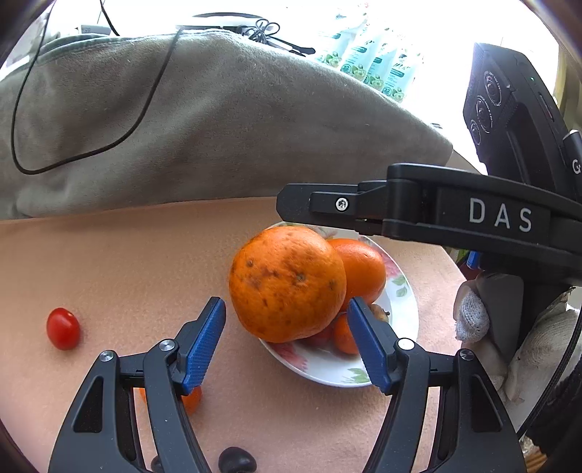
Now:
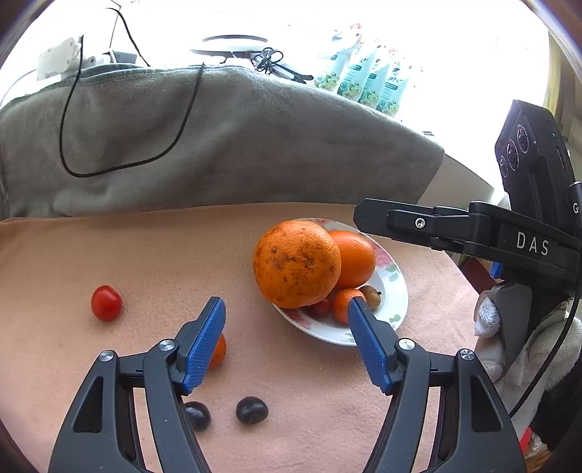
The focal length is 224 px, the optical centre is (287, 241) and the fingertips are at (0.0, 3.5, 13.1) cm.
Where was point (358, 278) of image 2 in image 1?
[367, 297]
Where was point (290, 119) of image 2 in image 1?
[285, 97]
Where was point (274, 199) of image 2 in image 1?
[262, 194]
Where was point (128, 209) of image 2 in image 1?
[88, 209]
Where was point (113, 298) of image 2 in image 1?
[68, 323]
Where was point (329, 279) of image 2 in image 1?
[328, 300]
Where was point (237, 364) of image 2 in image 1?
[216, 408]
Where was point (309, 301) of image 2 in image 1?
[302, 332]
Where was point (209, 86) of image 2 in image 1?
[185, 54]
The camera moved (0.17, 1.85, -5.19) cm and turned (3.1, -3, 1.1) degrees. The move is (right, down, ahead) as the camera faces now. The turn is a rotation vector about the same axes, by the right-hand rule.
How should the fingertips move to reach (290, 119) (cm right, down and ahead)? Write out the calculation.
Same point in image 1: (285, 97)
Lens distortion: too large to triangulate
Depth ~ 23.7 cm
Right of the camera ~ 0.4 cm
Down from the camera ~ -14.4 cm
Offset = (right, down, depth) - fingertips = (0.4, -14.4, 23.7) - (0.0, 3.5, 13.1) = (0.4, -17.9, 10.6) cm
Is that point where the fingertips would close? no
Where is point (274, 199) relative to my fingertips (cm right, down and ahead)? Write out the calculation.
Same point in image 1: (262, 194)
Lens distortion: small
With the camera's turn undone = (262, 194) rotated by (-3.1, 3, -1.1) degrees = (273, 207)
Shift in y = 207 - 199 = 8 px, too small to triangulate
Depth ~ 32.3 cm
Right of the camera = (x - centre x) * depth / focal length = (274 - 287) * 32.3 / 224 = -1.9 cm
Down from the camera = (y - centre y) * depth / focal length = (199 - 241) * 32.3 / 224 = -6.1 cm
Offset = (right, down, depth) - fingertips = (-1.9, -6.1, 32.3) - (0.0, 3.5, 13.1) = (-1.9, -9.6, 19.2) cm
Is that point where the fingertips would close? no
